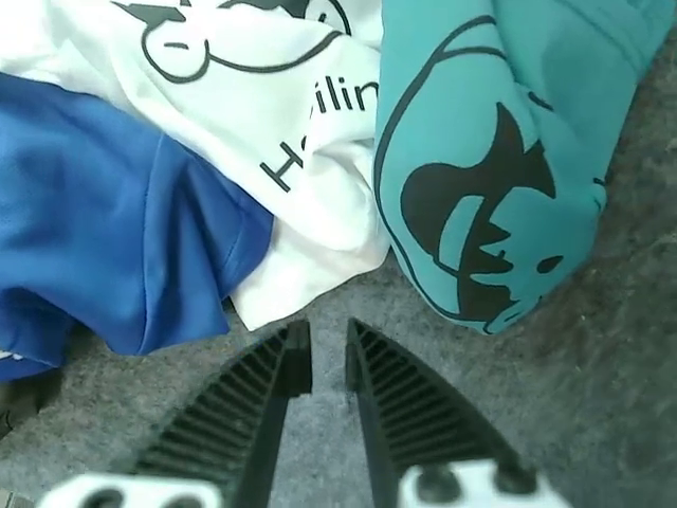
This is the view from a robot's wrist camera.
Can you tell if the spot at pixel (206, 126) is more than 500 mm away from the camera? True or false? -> false
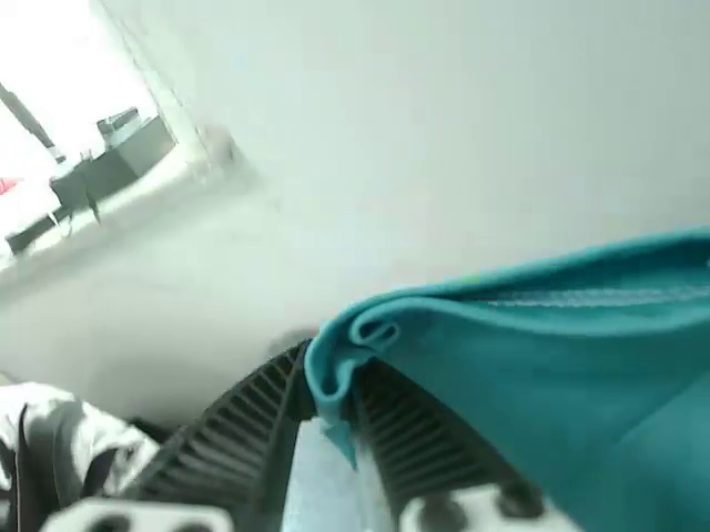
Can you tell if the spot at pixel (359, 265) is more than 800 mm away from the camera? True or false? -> false
